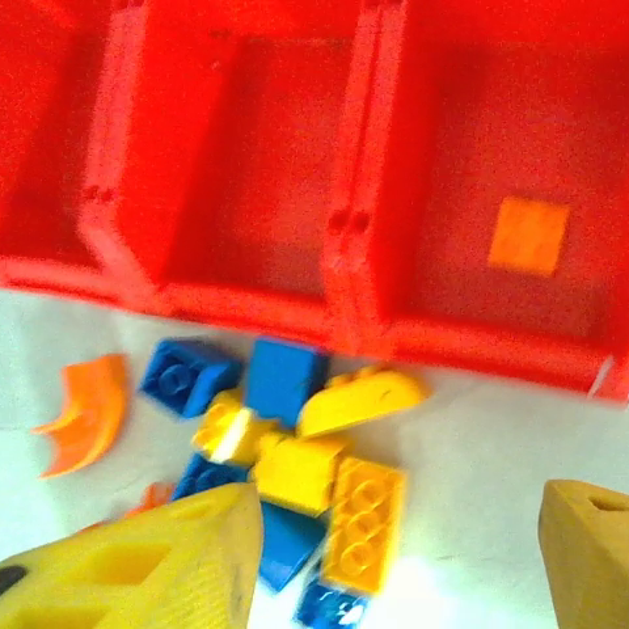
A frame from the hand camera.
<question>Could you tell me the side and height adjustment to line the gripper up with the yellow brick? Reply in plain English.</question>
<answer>Go 15 millimetres left and 132 millimetres down.</answer>
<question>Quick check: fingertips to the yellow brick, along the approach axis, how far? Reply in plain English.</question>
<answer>The yellow brick: 118 millimetres.</answer>
